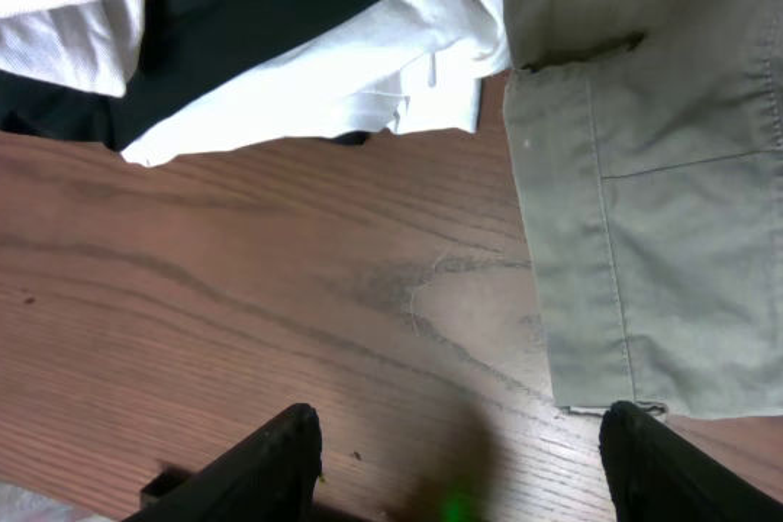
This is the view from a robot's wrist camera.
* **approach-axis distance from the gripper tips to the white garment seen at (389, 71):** 5 in
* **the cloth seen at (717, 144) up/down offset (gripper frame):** up: 1 in
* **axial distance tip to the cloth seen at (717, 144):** 5 in
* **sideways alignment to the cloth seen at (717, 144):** right: 4 in
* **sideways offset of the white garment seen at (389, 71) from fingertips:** left: 1 in
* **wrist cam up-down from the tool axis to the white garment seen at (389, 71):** up: 2 in
